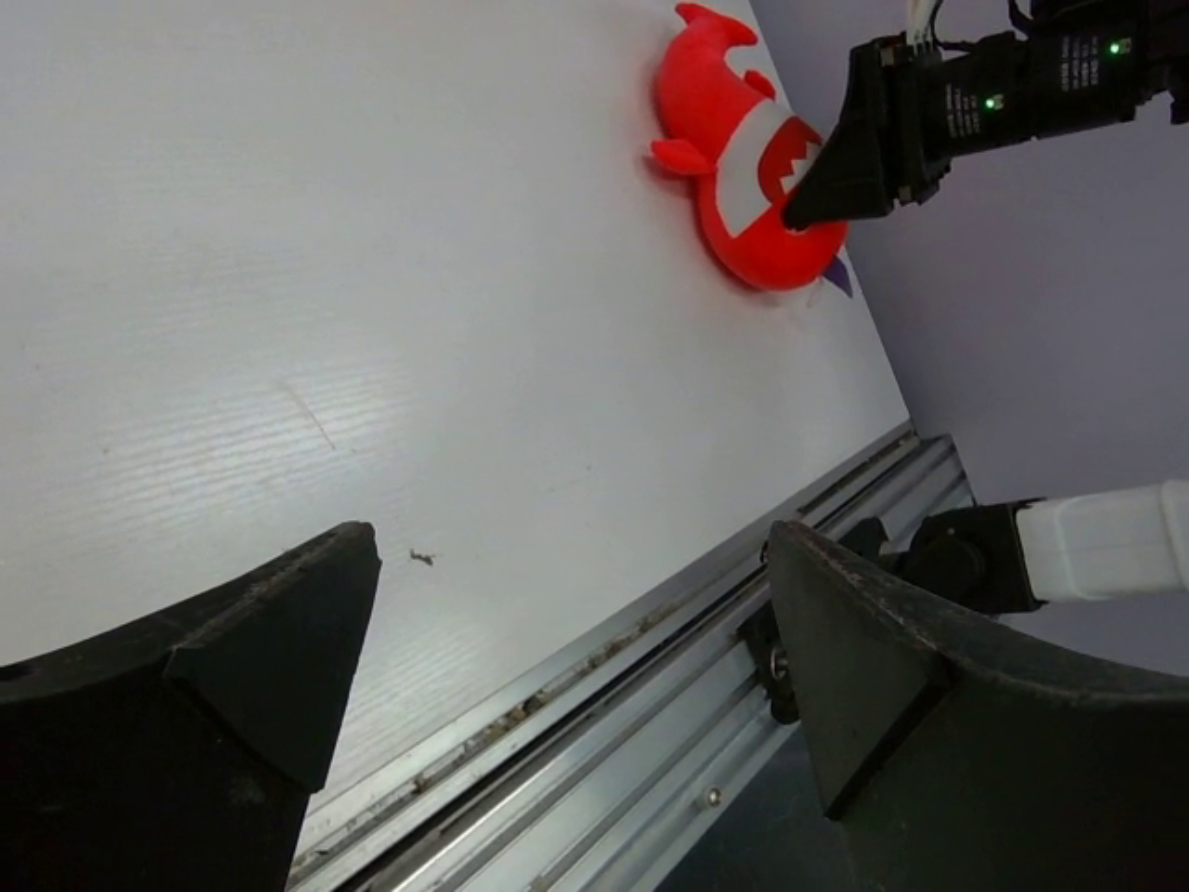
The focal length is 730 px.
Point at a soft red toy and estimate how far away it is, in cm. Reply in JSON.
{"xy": [745, 149], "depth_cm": 48.3}
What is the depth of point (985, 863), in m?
0.072
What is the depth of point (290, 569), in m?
0.114
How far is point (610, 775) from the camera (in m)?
0.367
